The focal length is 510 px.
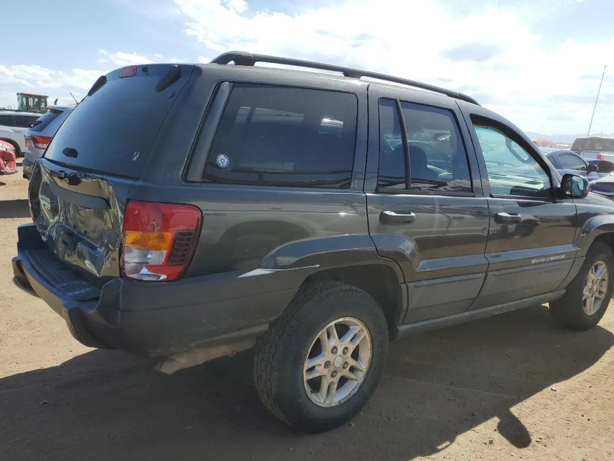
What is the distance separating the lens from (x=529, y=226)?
144 inches

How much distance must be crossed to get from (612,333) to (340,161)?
3.43 meters

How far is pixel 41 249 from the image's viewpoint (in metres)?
3.10

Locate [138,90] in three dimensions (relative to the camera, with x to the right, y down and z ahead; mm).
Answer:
(-865, -717, 2643)

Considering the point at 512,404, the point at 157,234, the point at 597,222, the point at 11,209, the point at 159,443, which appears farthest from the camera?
the point at 11,209

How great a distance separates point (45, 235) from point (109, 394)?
1.01 metres

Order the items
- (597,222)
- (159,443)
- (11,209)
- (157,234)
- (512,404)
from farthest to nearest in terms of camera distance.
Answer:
(11,209) → (597,222) → (512,404) → (159,443) → (157,234)

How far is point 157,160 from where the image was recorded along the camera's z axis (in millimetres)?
2230

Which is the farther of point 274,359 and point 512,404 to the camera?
point 512,404

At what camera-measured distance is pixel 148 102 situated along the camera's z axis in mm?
2498

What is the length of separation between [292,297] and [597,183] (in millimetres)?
5989

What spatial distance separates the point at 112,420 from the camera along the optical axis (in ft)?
9.20

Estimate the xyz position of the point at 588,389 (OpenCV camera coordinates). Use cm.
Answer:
(193, 109, 349)

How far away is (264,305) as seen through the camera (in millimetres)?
2419

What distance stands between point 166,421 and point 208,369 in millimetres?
643

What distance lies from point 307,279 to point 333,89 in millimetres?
1033

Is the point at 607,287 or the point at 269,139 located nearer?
the point at 269,139

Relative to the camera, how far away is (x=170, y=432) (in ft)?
8.96

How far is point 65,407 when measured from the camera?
2.92m

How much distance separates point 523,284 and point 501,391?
0.82m

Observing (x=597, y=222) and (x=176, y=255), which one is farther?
(x=597, y=222)

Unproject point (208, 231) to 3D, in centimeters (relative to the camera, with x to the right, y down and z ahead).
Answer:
(-43, 0, 223)

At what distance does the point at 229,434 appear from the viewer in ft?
8.98
